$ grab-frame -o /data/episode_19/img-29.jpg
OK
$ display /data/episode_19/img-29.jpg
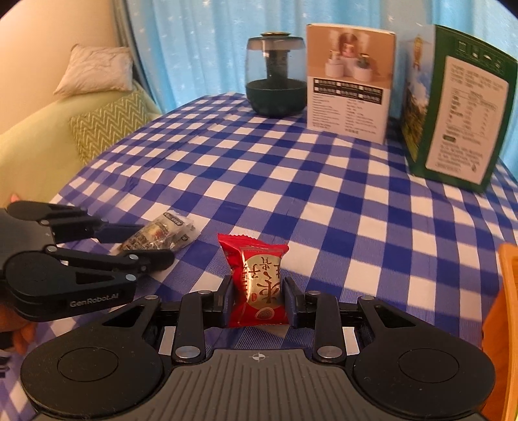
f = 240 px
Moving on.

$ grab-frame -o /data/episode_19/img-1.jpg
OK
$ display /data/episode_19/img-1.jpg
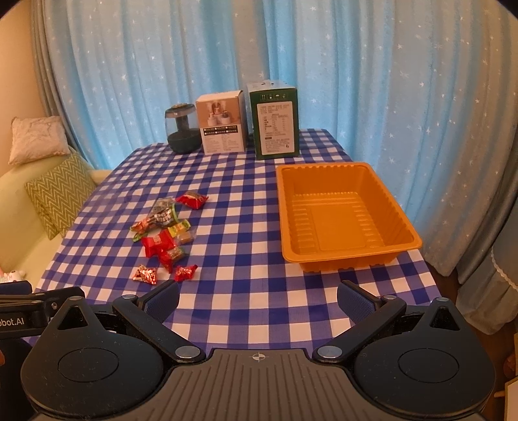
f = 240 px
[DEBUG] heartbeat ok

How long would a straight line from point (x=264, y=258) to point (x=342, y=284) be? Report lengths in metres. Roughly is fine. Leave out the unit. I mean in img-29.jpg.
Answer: 0.08
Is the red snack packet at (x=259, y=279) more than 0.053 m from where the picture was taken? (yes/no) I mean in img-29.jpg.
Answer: Yes.
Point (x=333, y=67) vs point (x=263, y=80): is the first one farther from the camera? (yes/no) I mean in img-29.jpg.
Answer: No.
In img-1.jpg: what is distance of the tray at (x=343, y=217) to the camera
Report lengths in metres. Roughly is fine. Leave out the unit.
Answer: 0.47
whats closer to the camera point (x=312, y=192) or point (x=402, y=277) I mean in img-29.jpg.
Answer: point (x=402, y=277)
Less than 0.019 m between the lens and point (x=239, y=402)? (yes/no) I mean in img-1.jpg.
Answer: No.
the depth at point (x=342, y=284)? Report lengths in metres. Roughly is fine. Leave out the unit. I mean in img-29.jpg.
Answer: 0.18
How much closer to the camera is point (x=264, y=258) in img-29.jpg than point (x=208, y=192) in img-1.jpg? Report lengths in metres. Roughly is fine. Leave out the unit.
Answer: 0.44
